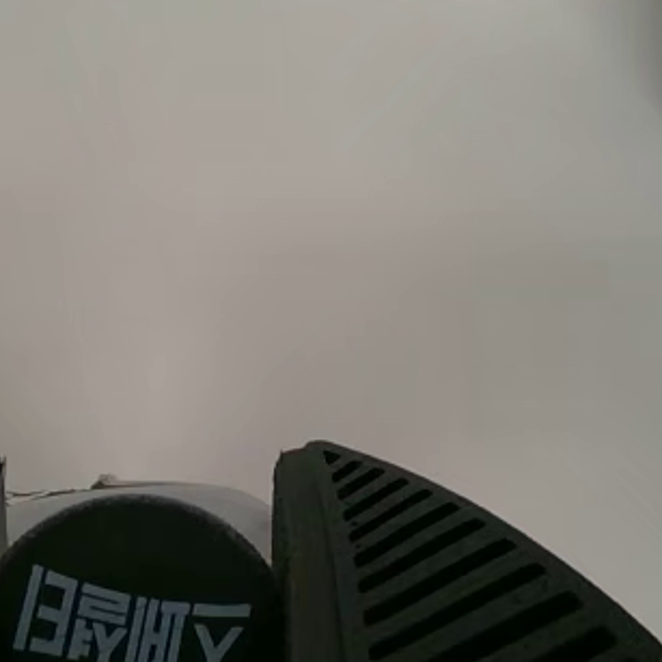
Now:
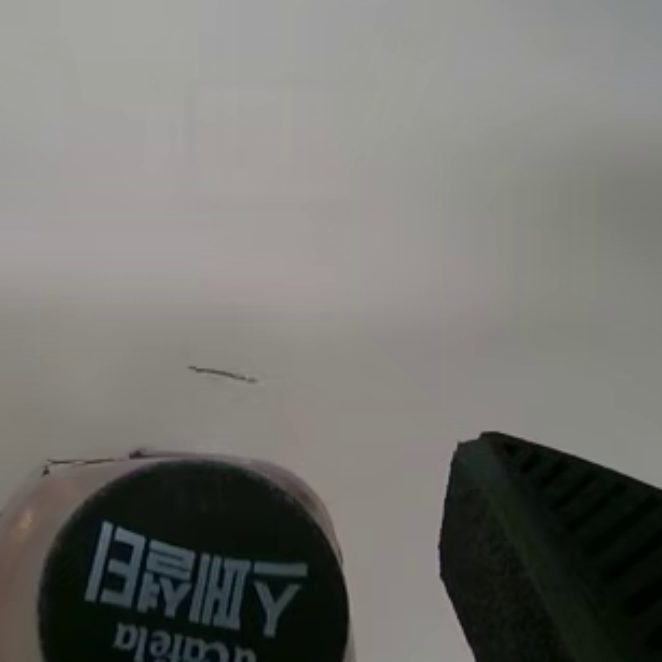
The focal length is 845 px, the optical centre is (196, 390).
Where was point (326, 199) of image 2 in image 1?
[585, 422]
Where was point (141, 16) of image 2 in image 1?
[423, 234]
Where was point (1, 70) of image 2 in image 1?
[306, 286]
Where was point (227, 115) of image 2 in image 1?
[501, 337]
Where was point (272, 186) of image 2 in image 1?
[540, 409]
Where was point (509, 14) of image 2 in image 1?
out of view
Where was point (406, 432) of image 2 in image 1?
hidden
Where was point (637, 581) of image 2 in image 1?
on the gripper
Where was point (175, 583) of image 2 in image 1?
moved
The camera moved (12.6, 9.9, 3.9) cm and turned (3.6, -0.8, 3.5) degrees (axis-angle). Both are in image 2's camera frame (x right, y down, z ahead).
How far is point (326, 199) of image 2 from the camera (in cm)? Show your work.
Match in image 1: (585, 422)
Lens distortion: small
Without the rotation = (585, 422) rotated by (-3.6, 0.8, -3.5) degrees = (604, 451)
Parallax in x = 604 - 326 = 278 px
Pixels from centre = 604 - 196 = 408 px
Depth = (focal length · move right - pixels from centre · move ahead) / parallax = (845 · 12.6 - 408 · 3.9) / 278 = (10647 - 1591.2) / 278 = 9055.8 / 278 = 32.6 cm
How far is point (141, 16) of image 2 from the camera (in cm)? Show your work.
Match in image 1: (423, 234)
Lens distortion: small
Without the rotation = (423, 234) rotated by (-3.6, 0.8, -3.5) degrees = (425, 274)
Parallax in x = 425 - 141 = 284 px
Pixels from centre = 425 - 196 = 229 px
Depth = (focal length · move right - pixels from centre · move ahead) / parallax = (845 · 12.6 - 229 · 3.9) / 284 = (10647 - 893.1) / 284 = 9753.9 / 284 = 34.3 cm
